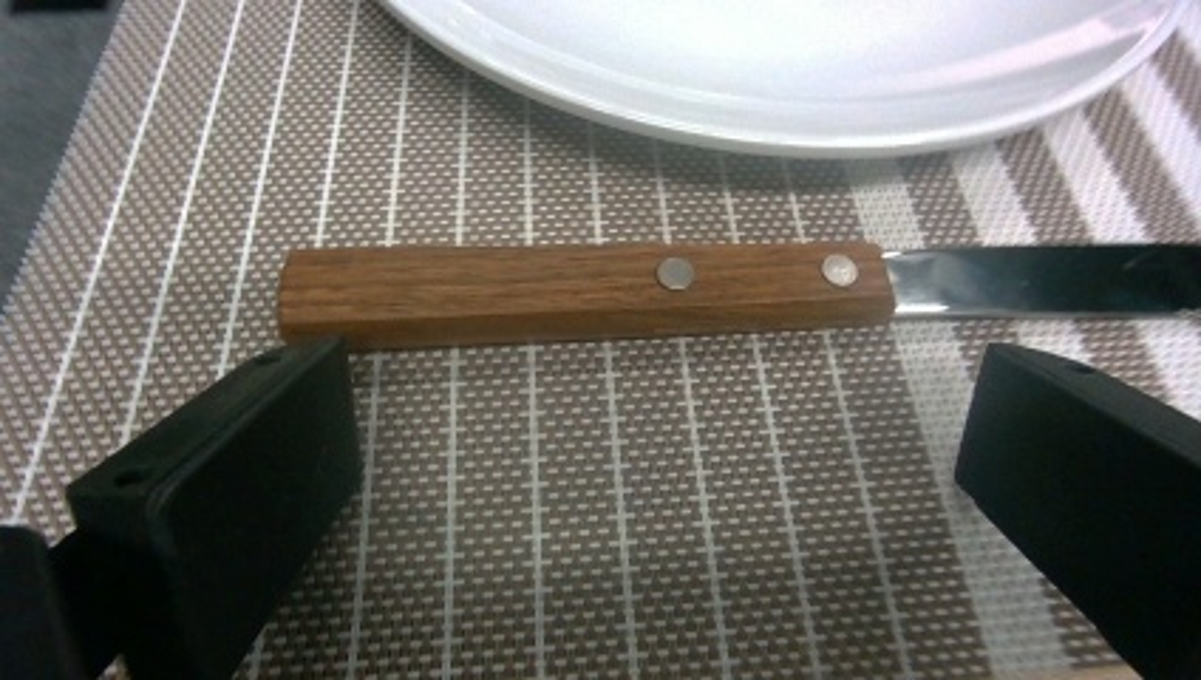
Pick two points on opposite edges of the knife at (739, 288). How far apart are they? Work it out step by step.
True size ~ 1.4 cm
Edges: (738, 245), (740, 330)
Size in pixels = sqrt((740 - 738)**2 + (330 - 245)**2) = 85 px
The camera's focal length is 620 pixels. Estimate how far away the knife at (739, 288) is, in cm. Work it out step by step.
Distance from the camera = focal length * true size / size in pixels = 620 * 1.4 / 85 = 10.2 cm
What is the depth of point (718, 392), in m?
0.103
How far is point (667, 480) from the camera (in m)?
0.096
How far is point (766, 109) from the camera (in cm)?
11.0
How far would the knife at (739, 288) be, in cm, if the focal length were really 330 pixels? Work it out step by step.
Distance from the camera = focal length * true size / size in pixels = 330 * 1.4 / 85 = 5.4 cm
